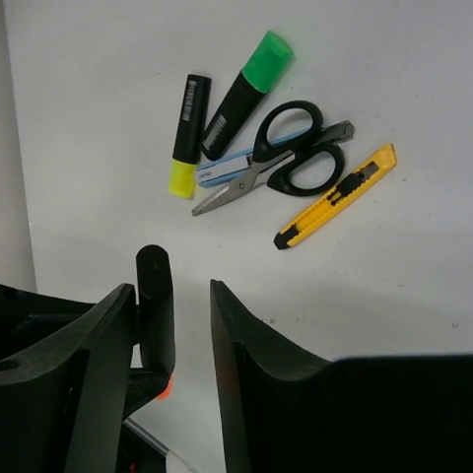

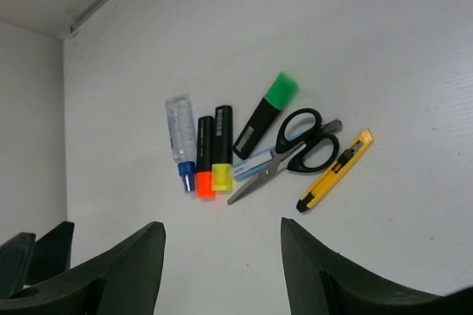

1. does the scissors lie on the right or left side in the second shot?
right
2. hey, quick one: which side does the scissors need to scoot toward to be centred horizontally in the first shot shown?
left
